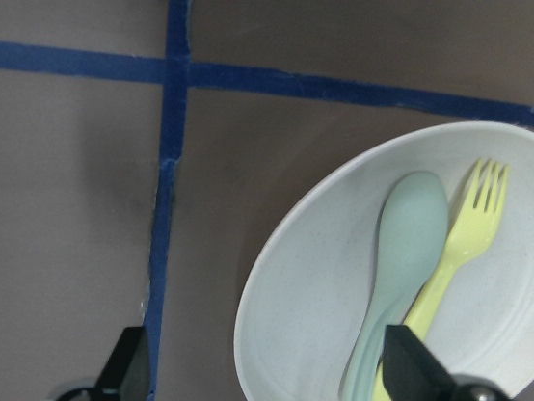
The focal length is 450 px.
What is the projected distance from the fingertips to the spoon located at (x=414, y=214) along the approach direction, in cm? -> 6.7 centimeters
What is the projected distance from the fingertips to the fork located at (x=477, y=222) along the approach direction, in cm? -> 7.4 centimeters
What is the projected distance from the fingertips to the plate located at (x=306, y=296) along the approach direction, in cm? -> 7.9 centimeters
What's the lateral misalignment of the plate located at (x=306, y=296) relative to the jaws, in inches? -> Right 1.0 inches
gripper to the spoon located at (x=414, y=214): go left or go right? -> Right
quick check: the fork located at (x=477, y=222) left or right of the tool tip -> Right
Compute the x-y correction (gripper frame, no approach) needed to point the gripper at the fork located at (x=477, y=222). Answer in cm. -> Right 10.8 centimeters, up 2.8 centimeters
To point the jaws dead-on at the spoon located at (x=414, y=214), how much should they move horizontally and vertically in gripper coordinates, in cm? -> Right 7.4 centimeters, up 3.3 centimeters
